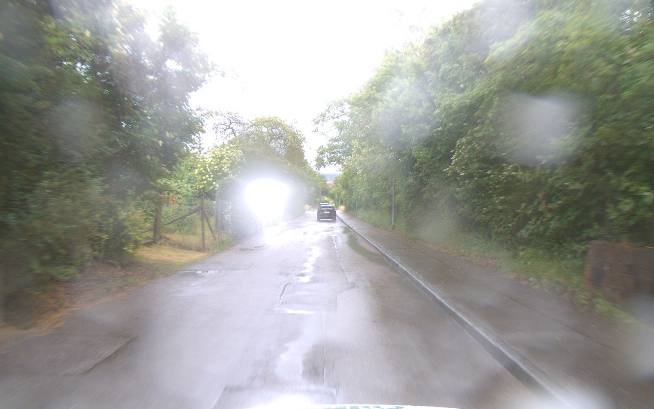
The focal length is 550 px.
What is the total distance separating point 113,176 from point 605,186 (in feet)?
31.0

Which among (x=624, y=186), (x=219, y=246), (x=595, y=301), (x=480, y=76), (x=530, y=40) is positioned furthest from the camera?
(x=219, y=246)

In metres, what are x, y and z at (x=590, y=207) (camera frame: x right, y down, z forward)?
(3.96, 0.10, 8.43)

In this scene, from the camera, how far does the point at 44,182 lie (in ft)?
22.4

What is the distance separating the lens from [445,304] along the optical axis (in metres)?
8.23

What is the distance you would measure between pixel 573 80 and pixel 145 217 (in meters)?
7.70

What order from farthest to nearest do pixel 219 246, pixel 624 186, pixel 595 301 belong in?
pixel 219 246 → pixel 595 301 → pixel 624 186

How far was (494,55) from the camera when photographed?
20.3ft

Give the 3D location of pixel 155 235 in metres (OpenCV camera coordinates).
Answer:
(-5.04, 0.93, 15.72)

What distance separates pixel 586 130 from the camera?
7176 mm

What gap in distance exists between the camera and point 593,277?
7.27 m

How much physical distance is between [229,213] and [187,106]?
29.7 feet

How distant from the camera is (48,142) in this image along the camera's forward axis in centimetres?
656

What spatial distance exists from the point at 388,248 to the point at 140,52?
8.94 meters

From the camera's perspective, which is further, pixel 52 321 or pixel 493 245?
pixel 493 245

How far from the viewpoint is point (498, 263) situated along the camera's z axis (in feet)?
36.5

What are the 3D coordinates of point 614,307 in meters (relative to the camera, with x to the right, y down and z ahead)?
(3.28, 1.18, 6.37)

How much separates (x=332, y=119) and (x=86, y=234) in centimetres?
2830

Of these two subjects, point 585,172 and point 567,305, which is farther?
point 585,172

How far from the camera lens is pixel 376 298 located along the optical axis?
8773mm

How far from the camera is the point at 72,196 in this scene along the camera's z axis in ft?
23.9

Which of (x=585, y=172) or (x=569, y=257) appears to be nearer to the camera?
(x=585, y=172)

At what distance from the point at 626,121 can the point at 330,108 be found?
1109 inches
